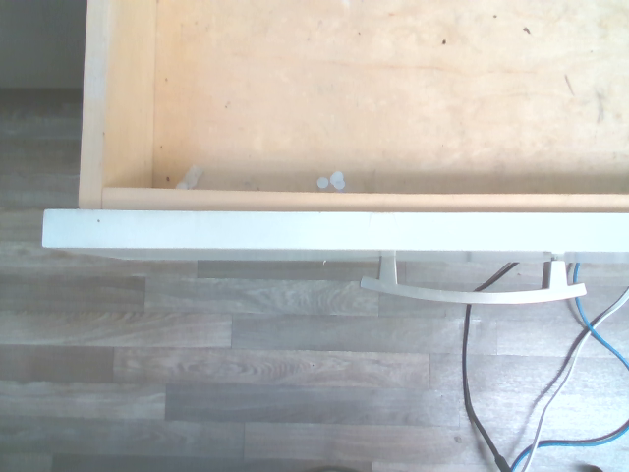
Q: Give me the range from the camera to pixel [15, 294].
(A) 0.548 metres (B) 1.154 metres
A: B
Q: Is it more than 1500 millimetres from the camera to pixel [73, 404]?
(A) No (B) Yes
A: A
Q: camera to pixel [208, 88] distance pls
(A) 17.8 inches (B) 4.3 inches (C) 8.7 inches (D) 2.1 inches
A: A
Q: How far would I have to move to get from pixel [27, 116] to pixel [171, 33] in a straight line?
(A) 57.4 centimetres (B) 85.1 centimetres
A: B
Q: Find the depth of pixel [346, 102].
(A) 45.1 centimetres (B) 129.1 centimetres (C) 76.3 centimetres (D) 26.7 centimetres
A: A
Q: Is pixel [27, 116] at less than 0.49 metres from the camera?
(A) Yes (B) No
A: B
